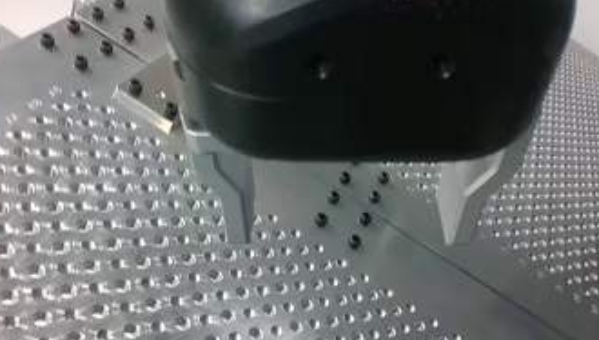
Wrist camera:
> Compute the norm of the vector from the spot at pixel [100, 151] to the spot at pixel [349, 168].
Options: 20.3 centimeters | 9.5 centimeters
20.3 centimeters
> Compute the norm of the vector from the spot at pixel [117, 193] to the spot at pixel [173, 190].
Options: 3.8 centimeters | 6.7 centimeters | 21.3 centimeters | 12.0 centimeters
3.8 centimeters
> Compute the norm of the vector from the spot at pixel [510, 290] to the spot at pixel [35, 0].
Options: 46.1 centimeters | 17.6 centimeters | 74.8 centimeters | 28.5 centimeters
46.1 centimeters
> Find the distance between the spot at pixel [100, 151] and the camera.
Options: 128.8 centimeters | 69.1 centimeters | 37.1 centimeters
37.1 centimeters
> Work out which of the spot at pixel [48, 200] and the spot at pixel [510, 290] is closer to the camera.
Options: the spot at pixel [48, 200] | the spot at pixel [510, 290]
the spot at pixel [48, 200]
